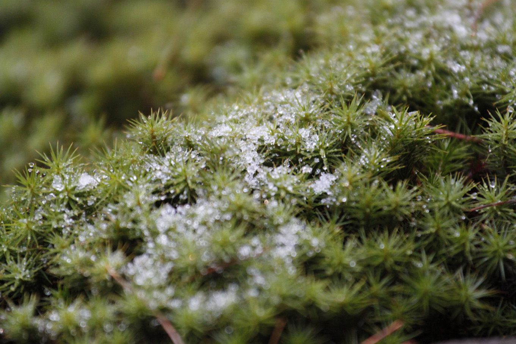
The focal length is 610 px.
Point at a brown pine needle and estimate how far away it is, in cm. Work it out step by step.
Pixel: (155, 313)
Endpoints: (105, 266), (184, 343)
Span in the image = √((184 − 105)² + (343 − 266)²) = 110 px
Actual span ≈ 3.8 cm
Depth = focal length × actual span ÷ span in the image = 610 × 3.8 ÷ 110 = 21.1 cm
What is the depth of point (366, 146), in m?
0.255
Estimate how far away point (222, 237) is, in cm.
21.9
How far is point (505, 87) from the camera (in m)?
0.275
